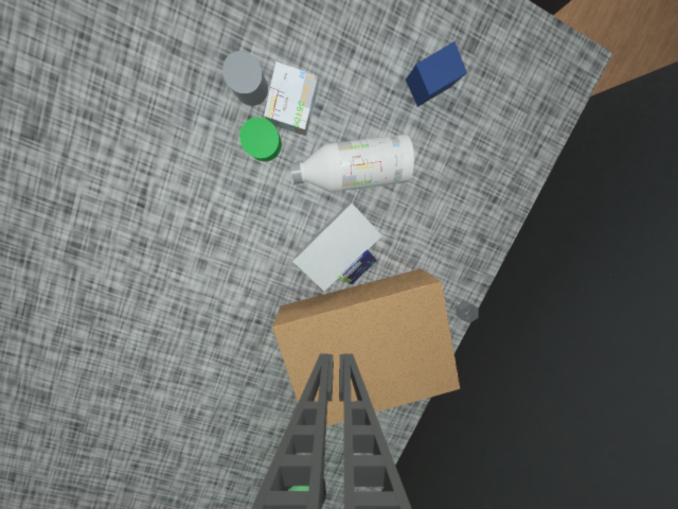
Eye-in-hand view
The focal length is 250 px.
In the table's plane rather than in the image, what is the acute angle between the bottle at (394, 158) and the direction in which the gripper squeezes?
6 degrees

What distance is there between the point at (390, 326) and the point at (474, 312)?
18.3 centimeters

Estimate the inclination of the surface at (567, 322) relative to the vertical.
0 degrees

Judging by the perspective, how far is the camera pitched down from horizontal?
78 degrees

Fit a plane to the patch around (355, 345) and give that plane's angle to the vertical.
90 degrees

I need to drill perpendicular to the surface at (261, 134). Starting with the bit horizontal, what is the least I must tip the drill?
90 degrees

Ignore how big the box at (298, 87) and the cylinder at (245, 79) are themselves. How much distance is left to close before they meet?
1.1 centimeters

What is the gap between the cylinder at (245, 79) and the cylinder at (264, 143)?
2.5 centimeters

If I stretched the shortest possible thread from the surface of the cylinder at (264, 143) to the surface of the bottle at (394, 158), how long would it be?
2.8 centimeters

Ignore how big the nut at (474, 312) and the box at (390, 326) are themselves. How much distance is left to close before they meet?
4.8 centimeters

